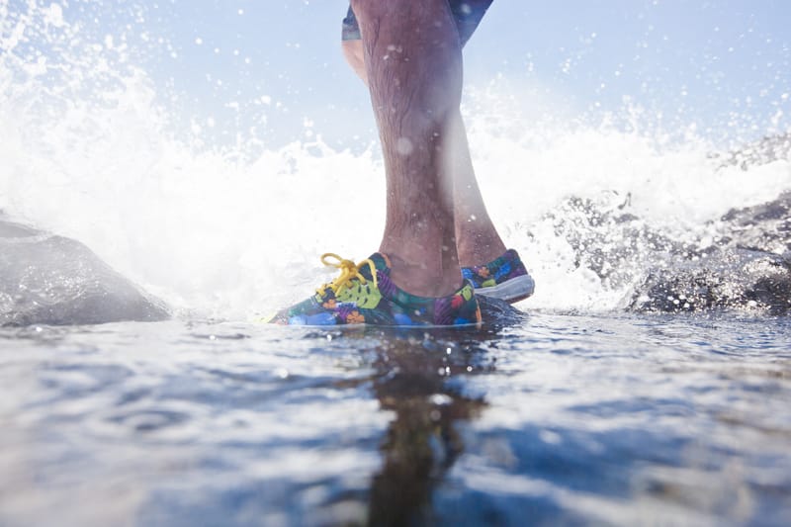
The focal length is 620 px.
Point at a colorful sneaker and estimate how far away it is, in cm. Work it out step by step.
Location: (378, 301)
Edges: (279, 312), (477, 305)
Span in pixels = √((477 − 279)² + (312 − 305)²) = 198 px
True span ≈ 27.0 cm
Distance from the camera = focal length × true span ÷ span in pixels = 620 × 27.0 ÷ 198 = 84.5 cm
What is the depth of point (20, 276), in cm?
107.9
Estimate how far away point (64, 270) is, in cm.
114.2
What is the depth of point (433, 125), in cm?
79.9
